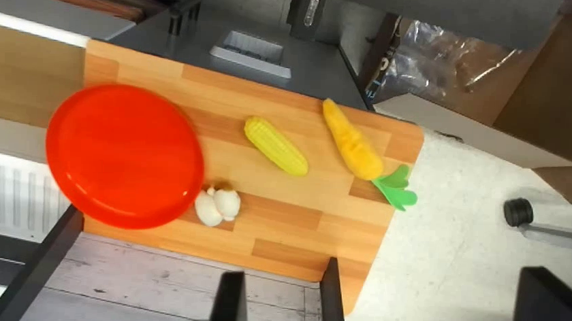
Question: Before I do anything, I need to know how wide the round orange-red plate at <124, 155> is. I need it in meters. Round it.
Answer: 0.18 meters

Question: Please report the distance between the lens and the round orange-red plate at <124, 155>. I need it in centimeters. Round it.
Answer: 60 centimeters

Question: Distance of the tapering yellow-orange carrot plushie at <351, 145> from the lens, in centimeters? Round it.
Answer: 57 centimeters

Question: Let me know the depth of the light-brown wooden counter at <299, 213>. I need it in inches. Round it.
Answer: 25 inches

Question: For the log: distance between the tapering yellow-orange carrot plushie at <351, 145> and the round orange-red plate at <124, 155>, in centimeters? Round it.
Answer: 27 centimeters

